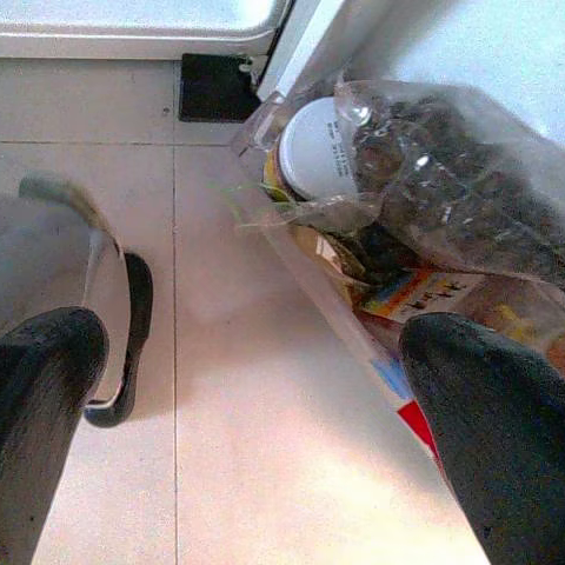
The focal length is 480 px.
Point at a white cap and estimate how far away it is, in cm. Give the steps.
Position in the image: (312, 161)
Opposite edges: (300, 109), (322, 196)
Apparent size = √((322 − 300)² + (196 − 109)²) = 90 px
Actual size ≈ 6.5 cm
Depth = focal length × actual size / apparent size = 480 × 6.5 / 90 = 34.7 cm
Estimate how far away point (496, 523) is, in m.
0.074
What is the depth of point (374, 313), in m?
0.360
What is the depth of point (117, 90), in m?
0.576
